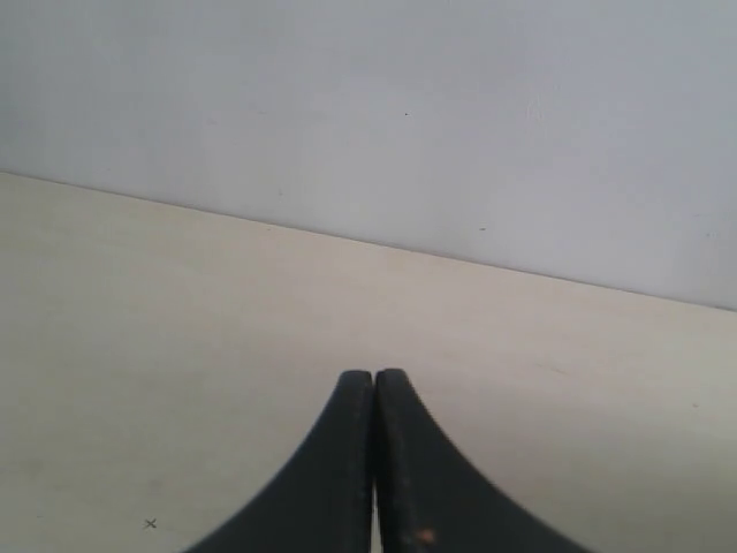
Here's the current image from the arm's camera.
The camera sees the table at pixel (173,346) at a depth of 54.5 cm.
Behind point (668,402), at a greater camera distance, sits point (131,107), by 21.7 cm.
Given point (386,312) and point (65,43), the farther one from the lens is point (65,43).
